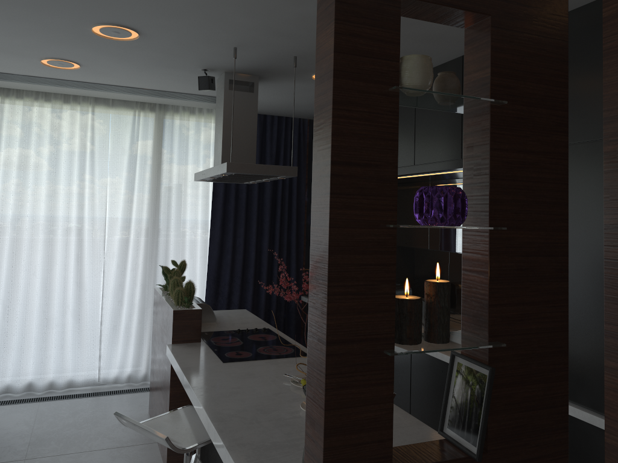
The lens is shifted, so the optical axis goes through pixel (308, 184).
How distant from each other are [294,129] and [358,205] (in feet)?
13.9

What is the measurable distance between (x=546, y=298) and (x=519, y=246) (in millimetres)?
166

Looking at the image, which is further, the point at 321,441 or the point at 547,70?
the point at 547,70

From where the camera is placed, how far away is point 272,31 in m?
2.88

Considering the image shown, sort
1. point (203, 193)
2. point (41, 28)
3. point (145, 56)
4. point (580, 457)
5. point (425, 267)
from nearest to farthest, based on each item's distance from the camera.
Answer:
point (580, 457), point (41, 28), point (145, 56), point (425, 267), point (203, 193)

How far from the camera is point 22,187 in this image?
449 cm

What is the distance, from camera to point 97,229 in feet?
15.6

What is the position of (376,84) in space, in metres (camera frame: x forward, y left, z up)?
(1.26, -0.16, 0.23)

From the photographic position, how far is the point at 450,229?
398 centimetres

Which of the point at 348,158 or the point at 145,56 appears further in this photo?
the point at 145,56

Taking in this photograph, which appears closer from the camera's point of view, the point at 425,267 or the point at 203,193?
the point at 425,267

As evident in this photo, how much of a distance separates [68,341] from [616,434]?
4184 mm

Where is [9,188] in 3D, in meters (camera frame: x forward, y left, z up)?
(4.51, 2.53, -0.04)

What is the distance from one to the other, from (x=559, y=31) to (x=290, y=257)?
164 inches

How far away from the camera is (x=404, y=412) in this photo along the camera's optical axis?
2.21 metres

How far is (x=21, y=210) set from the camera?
4486 mm

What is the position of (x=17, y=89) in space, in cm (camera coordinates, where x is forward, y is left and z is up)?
(456, 249, 81)

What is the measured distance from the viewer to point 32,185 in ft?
15.0

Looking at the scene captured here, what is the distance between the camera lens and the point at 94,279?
470 centimetres

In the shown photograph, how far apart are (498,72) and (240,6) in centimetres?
152

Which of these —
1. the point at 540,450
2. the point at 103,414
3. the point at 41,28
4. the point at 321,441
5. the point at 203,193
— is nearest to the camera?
the point at 321,441

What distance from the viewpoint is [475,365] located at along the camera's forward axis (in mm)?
1380

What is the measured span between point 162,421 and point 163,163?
3.01 meters
